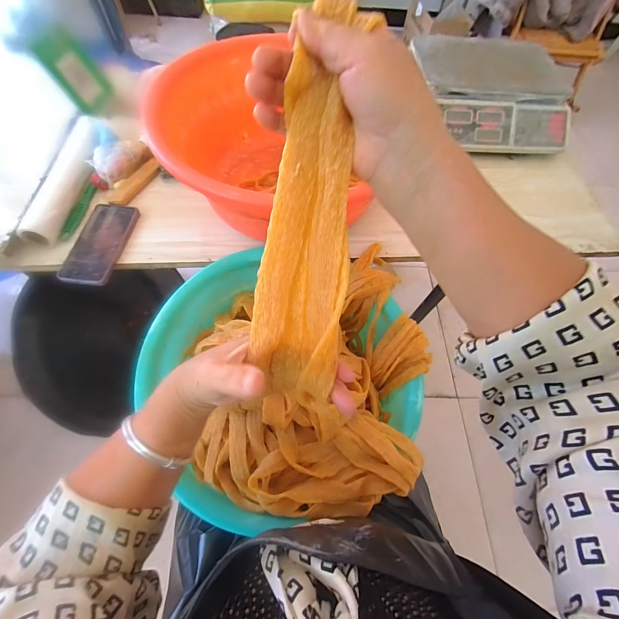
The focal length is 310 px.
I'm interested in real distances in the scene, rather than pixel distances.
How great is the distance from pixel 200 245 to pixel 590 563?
61.5 cm

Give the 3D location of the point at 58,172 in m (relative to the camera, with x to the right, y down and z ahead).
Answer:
(-0.434, -0.237, 0.529)

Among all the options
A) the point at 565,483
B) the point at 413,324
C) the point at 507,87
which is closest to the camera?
the point at 565,483

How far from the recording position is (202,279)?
52.2 centimetres

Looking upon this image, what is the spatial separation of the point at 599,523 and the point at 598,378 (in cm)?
9.1

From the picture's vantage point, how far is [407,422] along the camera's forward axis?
0.460m

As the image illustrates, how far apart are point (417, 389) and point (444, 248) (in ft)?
1.016

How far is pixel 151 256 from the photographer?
1.737 feet

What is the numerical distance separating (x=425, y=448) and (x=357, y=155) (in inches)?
39.45

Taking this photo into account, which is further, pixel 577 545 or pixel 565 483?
pixel 565 483

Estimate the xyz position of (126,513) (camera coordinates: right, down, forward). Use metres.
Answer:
(-0.153, 0.170, 0.254)

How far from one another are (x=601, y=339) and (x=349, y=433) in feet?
0.988

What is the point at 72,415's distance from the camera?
0.741m

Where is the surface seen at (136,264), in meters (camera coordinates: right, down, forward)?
(-0.290, -0.076, 0.511)

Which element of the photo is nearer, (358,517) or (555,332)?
(555,332)

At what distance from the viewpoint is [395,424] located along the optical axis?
0.476 m

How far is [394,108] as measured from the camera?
0.599 feet

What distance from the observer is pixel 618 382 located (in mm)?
197

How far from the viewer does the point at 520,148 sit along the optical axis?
71.0cm

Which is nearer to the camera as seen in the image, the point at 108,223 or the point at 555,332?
the point at 555,332

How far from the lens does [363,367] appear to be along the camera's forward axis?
49.9cm

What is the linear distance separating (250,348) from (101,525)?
0.617ft

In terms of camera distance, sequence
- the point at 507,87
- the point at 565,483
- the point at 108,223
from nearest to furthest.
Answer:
the point at 565,483 < the point at 108,223 < the point at 507,87
